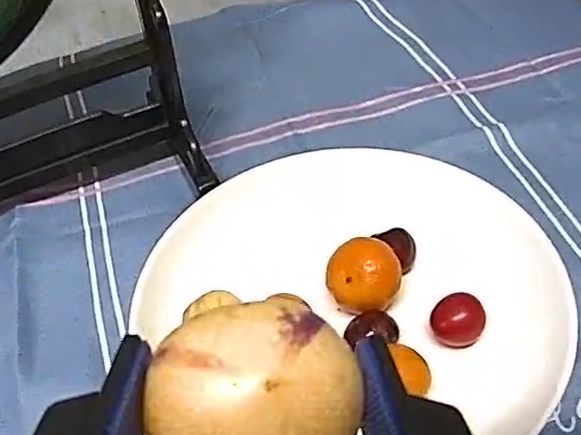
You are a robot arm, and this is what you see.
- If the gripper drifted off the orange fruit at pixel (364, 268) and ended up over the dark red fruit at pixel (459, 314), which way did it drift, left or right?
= right
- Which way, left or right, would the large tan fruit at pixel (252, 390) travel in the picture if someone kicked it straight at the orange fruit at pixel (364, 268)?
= right
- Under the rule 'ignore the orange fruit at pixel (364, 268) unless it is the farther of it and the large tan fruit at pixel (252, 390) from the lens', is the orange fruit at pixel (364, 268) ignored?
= no
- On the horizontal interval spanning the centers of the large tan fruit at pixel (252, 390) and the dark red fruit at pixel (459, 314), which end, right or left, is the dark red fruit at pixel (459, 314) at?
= right
